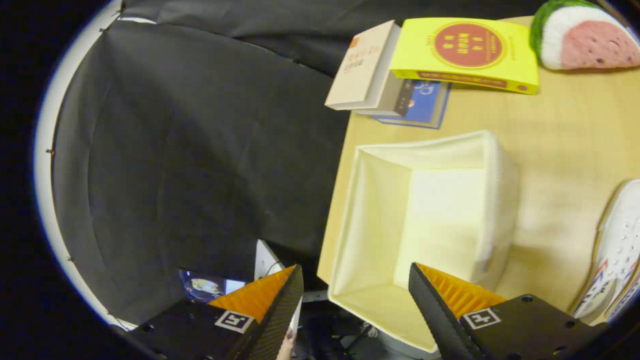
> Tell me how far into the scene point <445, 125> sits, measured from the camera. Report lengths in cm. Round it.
Maybe 36 cm.
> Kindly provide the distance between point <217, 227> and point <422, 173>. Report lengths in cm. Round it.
I get 85 cm.
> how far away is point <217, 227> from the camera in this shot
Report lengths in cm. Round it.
Point <217, 227> sits about 86 cm away.
